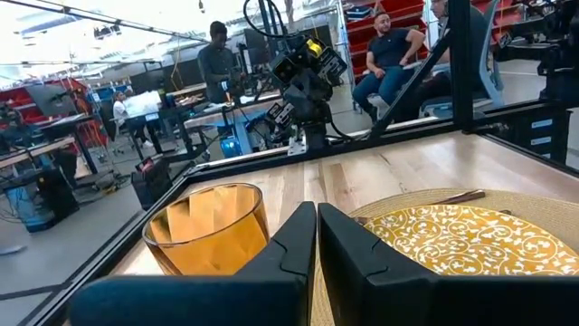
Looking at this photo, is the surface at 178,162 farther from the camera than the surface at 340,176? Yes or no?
yes

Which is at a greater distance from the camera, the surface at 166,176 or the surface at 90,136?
the surface at 90,136

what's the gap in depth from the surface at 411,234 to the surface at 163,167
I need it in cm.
about 307 cm

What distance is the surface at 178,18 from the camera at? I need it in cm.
about 413 cm

